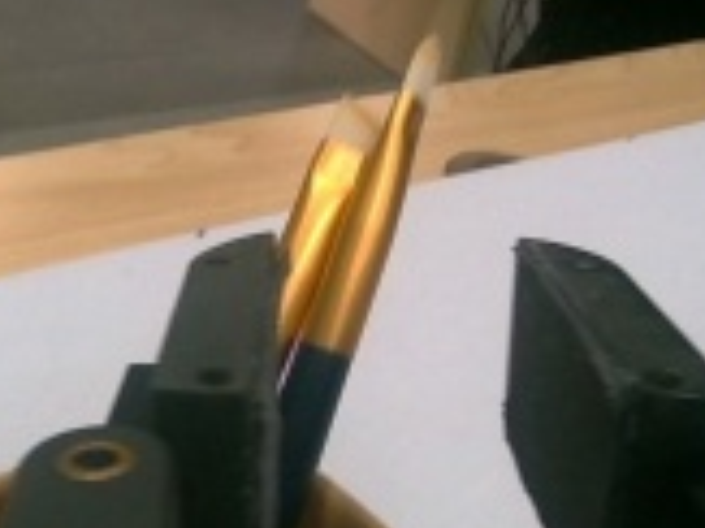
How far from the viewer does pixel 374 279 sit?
112 mm

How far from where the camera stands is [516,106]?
461mm

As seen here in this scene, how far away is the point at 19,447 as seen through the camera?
220mm

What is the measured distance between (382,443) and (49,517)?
7.05 inches

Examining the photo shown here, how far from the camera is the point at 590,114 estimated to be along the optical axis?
0.463 m

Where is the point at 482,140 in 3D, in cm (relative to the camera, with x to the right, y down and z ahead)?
(5.7, -5.5, 42.6)

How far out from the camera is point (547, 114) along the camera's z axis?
45.7 cm

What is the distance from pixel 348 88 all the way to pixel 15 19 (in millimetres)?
770

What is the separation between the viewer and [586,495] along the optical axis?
3.24 inches

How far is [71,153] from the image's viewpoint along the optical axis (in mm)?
371

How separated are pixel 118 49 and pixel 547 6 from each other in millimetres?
965

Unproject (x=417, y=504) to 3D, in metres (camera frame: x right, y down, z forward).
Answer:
(0.015, 0.058, 0.225)

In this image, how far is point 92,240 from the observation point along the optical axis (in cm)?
32.6

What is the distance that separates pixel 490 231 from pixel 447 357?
0.072 metres

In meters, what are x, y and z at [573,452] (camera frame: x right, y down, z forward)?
(0.020, 0.017, 0.086)

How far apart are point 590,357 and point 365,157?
0.048m

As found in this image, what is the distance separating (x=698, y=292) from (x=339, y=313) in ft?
0.782

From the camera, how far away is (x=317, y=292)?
0.110 m
